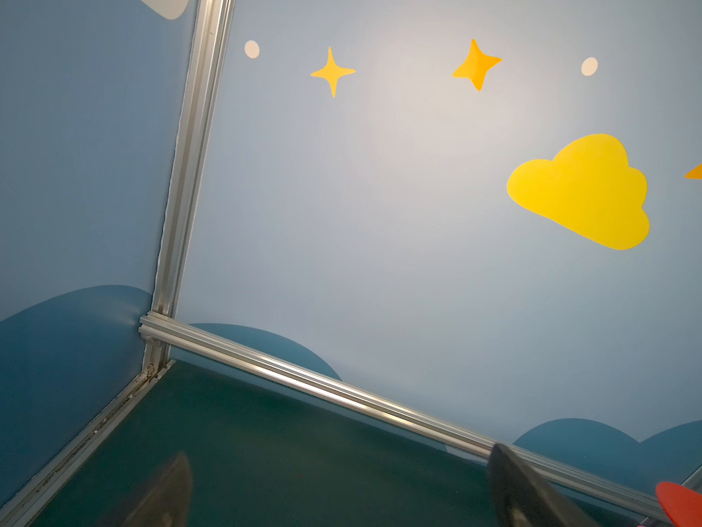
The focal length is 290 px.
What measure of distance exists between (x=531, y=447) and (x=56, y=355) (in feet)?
2.784

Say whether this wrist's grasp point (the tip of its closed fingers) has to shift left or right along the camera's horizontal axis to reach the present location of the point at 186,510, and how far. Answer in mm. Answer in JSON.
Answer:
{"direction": "left", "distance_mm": 43}

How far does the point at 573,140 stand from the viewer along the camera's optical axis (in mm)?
474

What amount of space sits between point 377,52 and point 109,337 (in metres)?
0.533

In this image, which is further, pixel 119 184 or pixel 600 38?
pixel 600 38

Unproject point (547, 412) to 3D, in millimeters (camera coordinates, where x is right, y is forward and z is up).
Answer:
(407, 608, -290)

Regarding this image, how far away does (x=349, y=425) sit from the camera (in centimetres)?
57.2

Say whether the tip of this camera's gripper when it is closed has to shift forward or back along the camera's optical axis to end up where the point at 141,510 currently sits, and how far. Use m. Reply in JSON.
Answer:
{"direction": "back", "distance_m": 0.026}

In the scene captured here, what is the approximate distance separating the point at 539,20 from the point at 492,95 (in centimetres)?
9.1

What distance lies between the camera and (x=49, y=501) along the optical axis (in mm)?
293

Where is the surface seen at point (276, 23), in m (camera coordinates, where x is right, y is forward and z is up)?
(-0.103, 0.430, 0.300)

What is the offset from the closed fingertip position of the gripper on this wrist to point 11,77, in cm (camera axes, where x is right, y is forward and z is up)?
(-25.7, 14.3, 19.4)

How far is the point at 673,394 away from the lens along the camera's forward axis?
1.964 ft

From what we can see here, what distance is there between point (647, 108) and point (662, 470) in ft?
2.346

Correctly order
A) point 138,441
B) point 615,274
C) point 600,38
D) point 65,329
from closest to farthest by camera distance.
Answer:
point 65,329, point 138,441, point 600,38, point 615,274

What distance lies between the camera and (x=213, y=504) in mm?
359

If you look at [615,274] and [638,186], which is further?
[615,274]

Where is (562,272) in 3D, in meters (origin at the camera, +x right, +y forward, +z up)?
(0.362, 0.528, -0.018)

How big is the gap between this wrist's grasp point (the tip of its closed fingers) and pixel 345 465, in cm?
48.5

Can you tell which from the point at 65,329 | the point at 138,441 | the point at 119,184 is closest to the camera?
the point at 65,329

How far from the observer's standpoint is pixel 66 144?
0.287m

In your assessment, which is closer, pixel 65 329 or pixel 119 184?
pixel 65 329

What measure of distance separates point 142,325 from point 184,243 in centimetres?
14.4

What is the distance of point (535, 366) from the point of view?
0.578 meters

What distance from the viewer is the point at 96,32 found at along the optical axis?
29.4cm

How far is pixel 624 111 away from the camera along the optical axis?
18.35 inches

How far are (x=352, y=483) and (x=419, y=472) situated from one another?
15.1 centimetres
